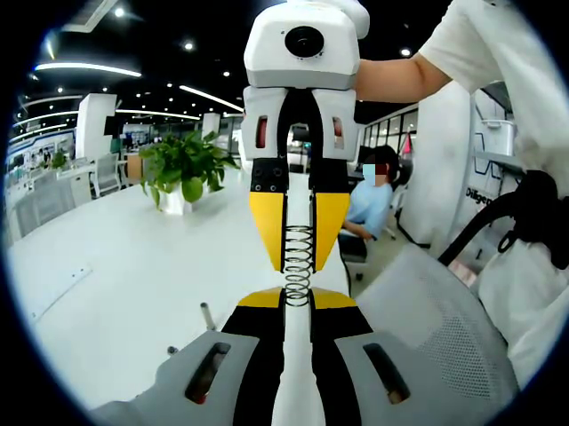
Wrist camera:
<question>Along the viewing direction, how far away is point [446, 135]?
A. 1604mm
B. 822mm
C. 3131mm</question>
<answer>A</answer>
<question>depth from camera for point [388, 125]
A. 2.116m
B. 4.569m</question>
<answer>B</answer>
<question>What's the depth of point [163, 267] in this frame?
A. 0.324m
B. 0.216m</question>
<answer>A</answer>
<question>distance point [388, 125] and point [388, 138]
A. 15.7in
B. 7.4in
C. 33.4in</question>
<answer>A</answer>
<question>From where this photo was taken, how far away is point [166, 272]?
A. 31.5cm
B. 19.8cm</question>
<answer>A</answer>
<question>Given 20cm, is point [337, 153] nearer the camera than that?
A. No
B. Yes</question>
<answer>B</answer>
